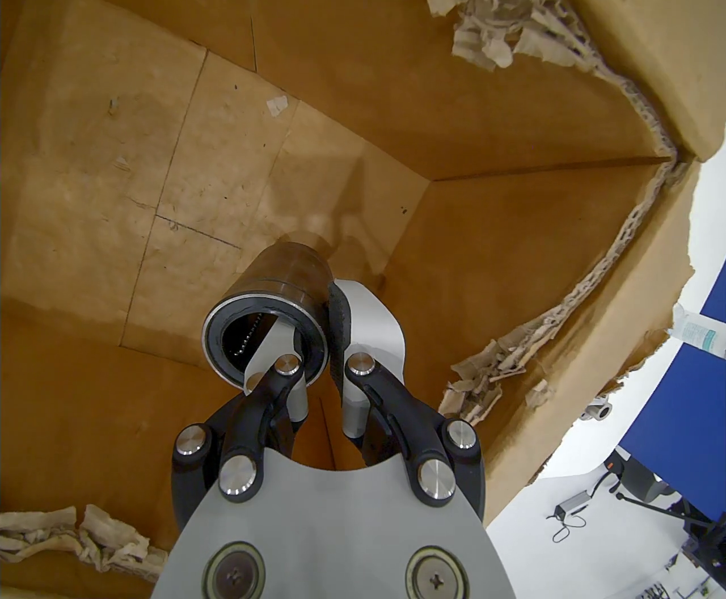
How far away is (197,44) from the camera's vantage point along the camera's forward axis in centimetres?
16.0

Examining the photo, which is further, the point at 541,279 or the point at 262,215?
the point at 262,215

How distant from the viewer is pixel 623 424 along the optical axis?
1.432 feet

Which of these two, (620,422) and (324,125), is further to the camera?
(620,422)

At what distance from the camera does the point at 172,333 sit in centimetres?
21.6

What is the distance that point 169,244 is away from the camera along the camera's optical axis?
7.69 inches

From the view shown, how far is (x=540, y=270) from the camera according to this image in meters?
0.113

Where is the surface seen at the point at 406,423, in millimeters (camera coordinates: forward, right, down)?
(69, 14, 33)

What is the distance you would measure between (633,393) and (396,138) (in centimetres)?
56.7

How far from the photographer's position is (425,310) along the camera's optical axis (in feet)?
0.573

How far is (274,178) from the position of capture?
7.74 inches

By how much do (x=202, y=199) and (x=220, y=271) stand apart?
5.3cm

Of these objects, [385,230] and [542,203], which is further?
[385,230]

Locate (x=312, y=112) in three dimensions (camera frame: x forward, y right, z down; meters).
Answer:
(0.188, -0.028, -0.129)

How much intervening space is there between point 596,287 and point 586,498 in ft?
6.909

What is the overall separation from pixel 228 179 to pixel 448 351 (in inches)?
7.25

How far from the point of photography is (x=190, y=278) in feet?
0.679

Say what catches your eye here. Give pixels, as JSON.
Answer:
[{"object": "steel bearing", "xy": [271, 295]}]
